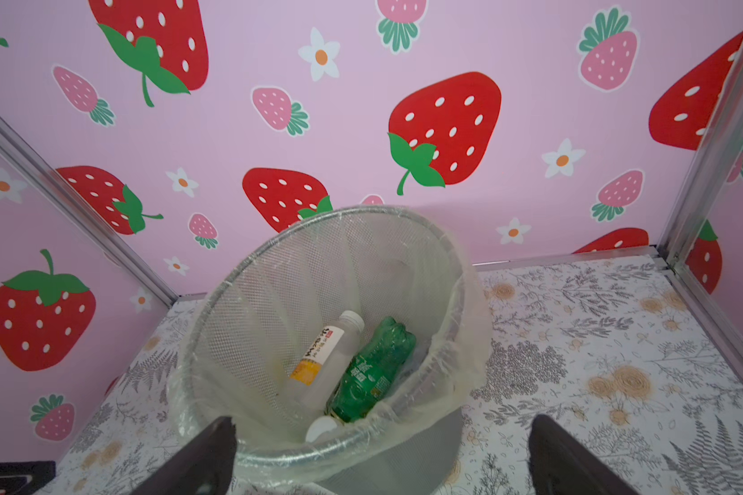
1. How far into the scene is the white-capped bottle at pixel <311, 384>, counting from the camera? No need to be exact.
37 centimetres or so.
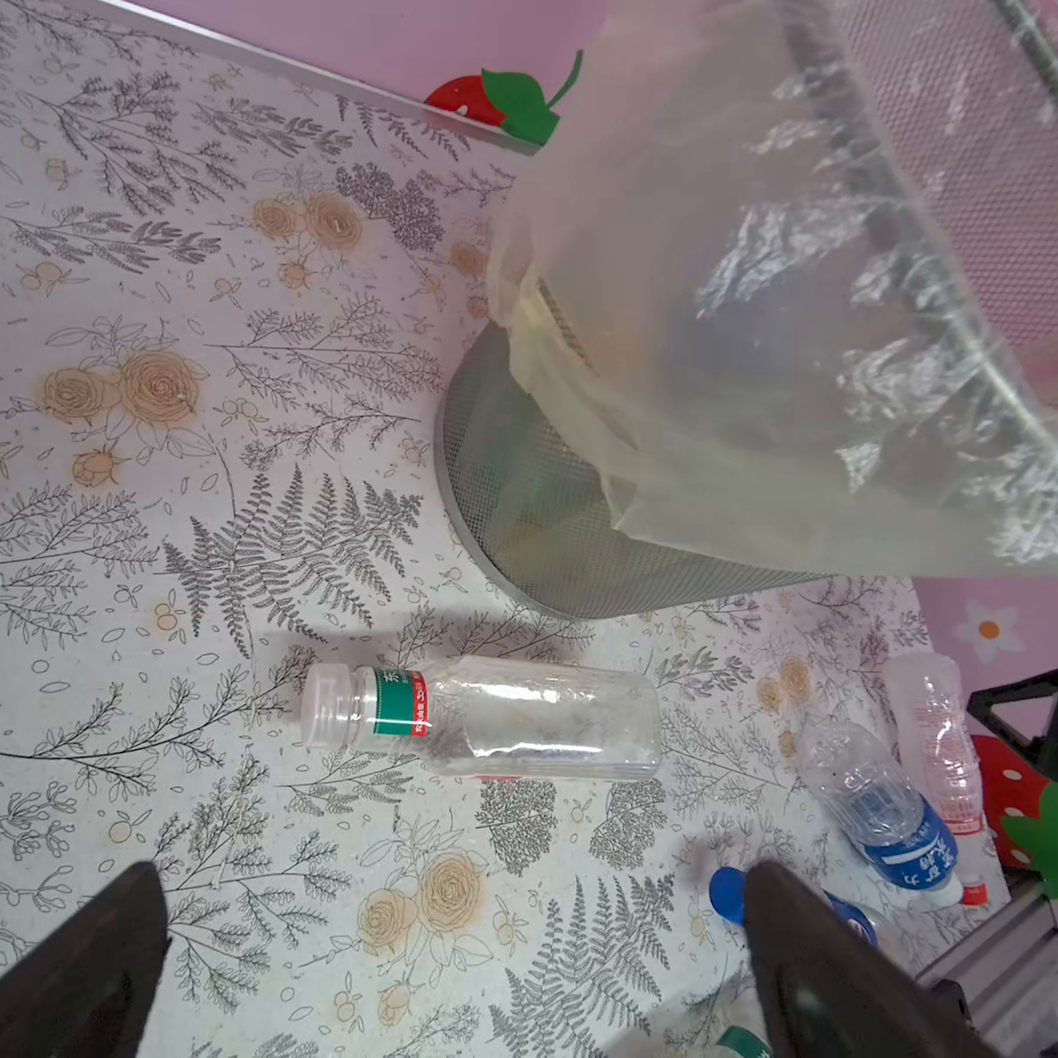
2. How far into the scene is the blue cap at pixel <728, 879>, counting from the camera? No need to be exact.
39 centimetres or so.
